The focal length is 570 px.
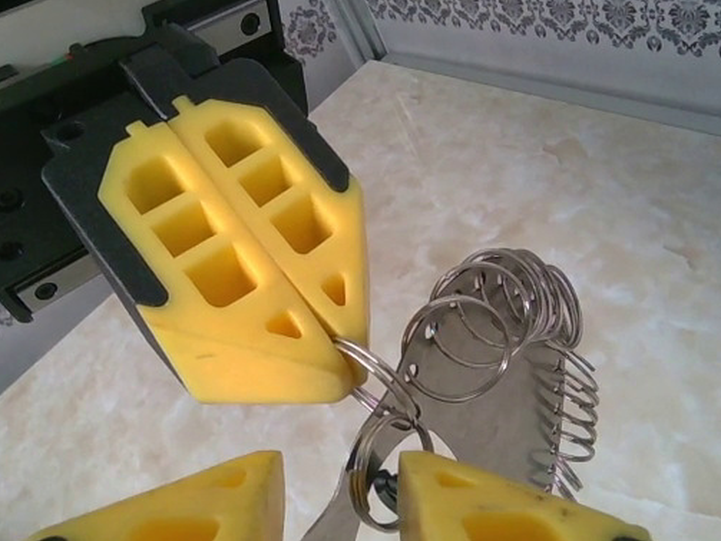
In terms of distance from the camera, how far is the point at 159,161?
0.111 m

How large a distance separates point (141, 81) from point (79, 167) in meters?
0.024

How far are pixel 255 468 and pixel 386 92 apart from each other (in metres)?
0.682

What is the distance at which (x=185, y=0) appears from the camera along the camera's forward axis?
0.139 metres

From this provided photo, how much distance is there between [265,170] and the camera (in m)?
0.115

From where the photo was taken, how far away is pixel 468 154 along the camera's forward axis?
57.1 cm

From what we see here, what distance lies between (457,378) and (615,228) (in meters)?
0.360

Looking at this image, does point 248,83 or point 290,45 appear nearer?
point 248,83

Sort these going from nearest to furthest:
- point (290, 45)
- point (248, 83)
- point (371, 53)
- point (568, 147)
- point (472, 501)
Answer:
point (472, 501) → point (248, 83) → point (568, 147) → point (290, 45) → point (371, 53)

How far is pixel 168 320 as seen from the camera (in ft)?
0.323

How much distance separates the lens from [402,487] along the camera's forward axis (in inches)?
3.37

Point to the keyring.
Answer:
[518, 332]

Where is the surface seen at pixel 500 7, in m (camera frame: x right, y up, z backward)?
(0.147, 0.275, -0.591)

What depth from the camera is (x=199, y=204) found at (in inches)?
4.28

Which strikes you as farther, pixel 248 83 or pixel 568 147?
pixel 568 147

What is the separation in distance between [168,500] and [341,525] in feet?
0.147

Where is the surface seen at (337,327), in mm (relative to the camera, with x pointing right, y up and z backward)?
(-4, -11, -104)

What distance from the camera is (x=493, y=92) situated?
615 mm
